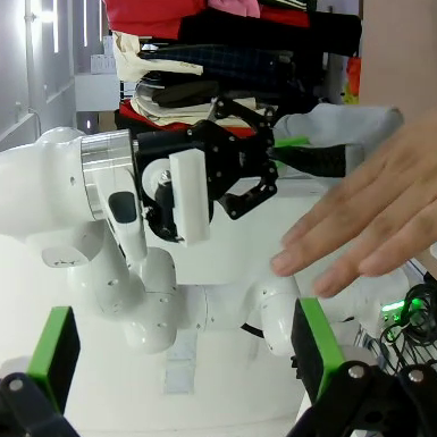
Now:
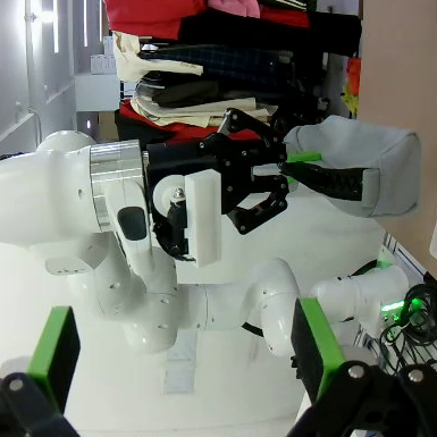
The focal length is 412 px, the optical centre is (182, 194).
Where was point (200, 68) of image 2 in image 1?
[200, 68]
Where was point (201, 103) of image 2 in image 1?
[201, 103]
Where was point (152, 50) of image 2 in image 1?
[152, 50]
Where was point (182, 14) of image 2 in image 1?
[181, 13]
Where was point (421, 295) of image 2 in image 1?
[421, 295]
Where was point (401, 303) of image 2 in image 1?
[401, 303]
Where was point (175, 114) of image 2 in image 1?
[175, 114]
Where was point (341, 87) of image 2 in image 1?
[340, 87]
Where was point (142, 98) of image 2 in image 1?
[142, 98]
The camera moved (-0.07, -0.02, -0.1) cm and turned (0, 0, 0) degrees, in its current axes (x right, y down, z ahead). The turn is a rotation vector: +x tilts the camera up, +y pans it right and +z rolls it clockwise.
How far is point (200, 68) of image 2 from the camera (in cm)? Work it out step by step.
Same point in image 1: (200, 68)
Lens distortion: small
Corrected for the turn = (200, 68) rotated by (0, 0, 0) degrees = (200, 68)
Shift in x = 200 − 200 = 0 px, too small to triangulate
Depth by eye ≈ 170.7 cm
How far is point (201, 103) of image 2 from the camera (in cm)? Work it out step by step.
Same point in image 1: (201, 103)
Lens distortion: small
Corrected for the turn = (201, 103) rotated by (0, 0, 0) degrees = (201, 103)
Shift in x = 201 − 201 = 0 px, too small to triangulate
Depth by eye ≈ 185.5 cm
